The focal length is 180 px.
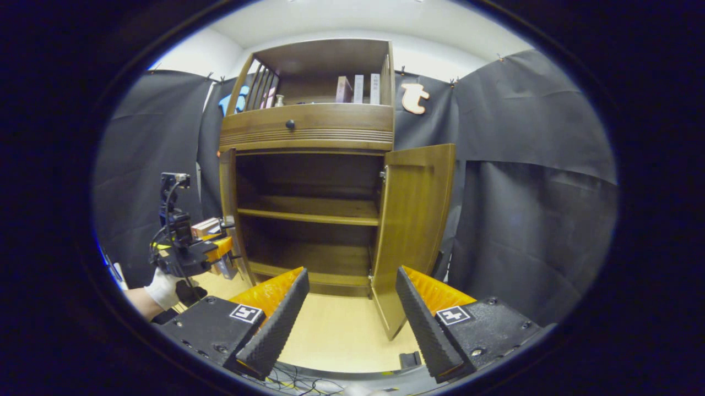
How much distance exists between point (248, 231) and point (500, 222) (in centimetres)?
124.0

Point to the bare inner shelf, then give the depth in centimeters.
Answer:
(309, 212), 59.8 centimeters

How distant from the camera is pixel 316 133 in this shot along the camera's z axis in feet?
1.472

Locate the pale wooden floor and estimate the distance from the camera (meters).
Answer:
(342, 335), 0.414 meters

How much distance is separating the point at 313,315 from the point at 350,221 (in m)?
0.417

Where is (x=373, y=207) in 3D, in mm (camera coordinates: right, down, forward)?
(82, 22, 715)

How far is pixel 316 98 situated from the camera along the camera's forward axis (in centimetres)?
77.6

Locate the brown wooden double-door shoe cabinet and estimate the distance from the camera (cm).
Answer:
(309, 165), 82.8 cm

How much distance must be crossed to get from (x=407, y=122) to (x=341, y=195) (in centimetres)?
69.6

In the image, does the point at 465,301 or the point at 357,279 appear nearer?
the point at 465,301

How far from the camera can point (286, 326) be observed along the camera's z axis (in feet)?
0.252

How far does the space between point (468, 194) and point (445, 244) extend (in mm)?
449

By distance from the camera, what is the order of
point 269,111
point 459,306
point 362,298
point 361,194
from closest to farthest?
point 459,306, point 269,111, point 362,298, point 361,194

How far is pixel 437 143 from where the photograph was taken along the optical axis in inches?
41.40

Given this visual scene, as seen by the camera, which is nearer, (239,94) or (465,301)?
(465,301)

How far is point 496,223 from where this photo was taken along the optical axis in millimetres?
701

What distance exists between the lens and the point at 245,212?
0.545 m

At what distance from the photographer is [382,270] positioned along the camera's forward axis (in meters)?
0.482

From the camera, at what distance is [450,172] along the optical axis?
188 mm

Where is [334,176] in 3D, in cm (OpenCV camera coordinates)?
(-9.3, -14.2, 85.3)
